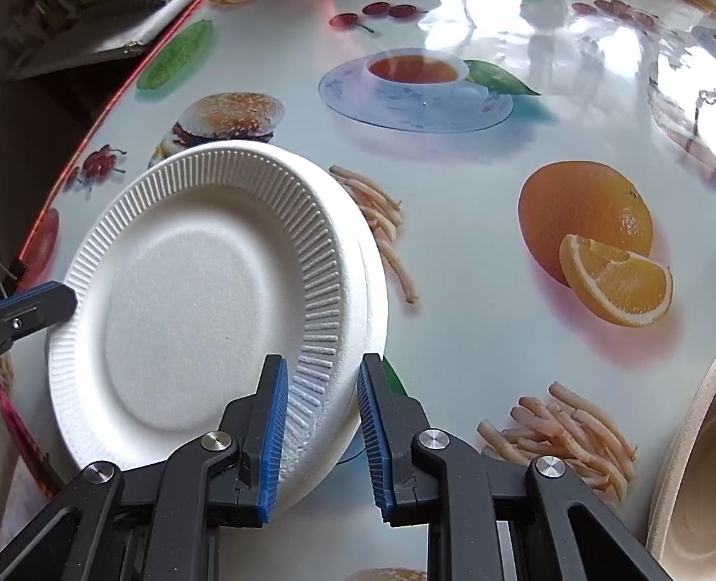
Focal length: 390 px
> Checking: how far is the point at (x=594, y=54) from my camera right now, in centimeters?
Roughly 16.7 cm.
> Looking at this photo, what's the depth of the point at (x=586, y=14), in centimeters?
17.8 cm or so.
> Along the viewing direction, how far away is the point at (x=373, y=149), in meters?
0.179 m, roughly.
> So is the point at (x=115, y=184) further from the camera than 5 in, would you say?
yes
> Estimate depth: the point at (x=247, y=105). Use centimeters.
Approximately 21.5 cm.
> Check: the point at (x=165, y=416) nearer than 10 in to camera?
yes
